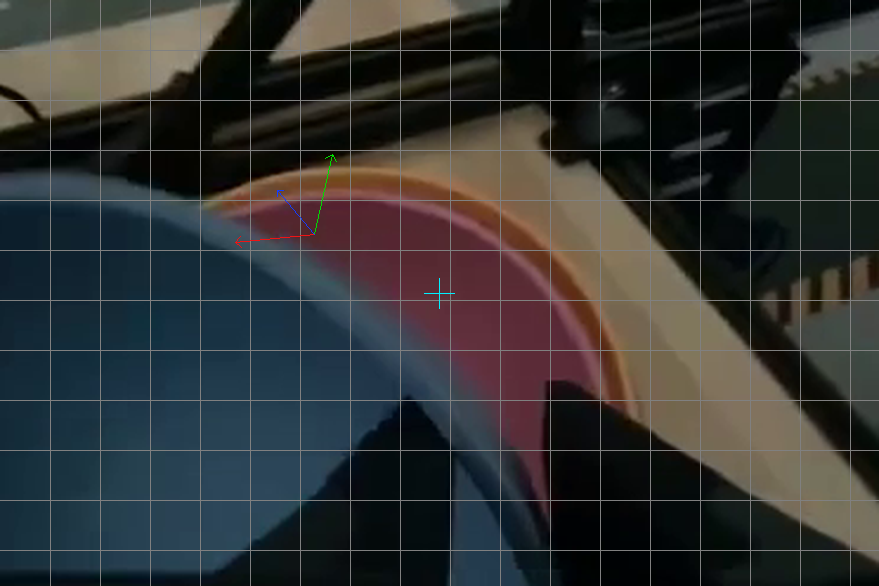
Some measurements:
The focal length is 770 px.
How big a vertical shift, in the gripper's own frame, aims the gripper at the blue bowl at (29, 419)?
Down 1.5 centimetres
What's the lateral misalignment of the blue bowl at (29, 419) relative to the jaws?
Left 8.4 centimetres
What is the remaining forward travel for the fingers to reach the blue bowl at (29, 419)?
2.5 centimetres
